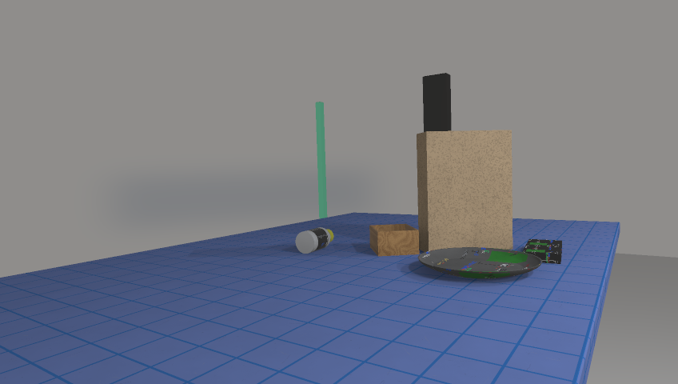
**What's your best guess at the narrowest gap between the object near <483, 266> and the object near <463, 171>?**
4.4 centimeters

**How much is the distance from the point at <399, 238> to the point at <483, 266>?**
17.9 centimeters

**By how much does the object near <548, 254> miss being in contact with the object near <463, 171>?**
2.7 centimeters

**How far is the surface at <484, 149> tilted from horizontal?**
90 deg

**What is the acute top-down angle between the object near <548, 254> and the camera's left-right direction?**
62 deg

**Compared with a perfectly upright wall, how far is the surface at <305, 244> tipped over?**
0 deg

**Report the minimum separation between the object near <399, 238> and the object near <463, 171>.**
1.3 centimeters

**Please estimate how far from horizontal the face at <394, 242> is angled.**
90 deg

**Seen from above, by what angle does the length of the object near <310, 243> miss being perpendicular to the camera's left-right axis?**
28 deg

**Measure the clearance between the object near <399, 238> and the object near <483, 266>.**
5.8 centimeters

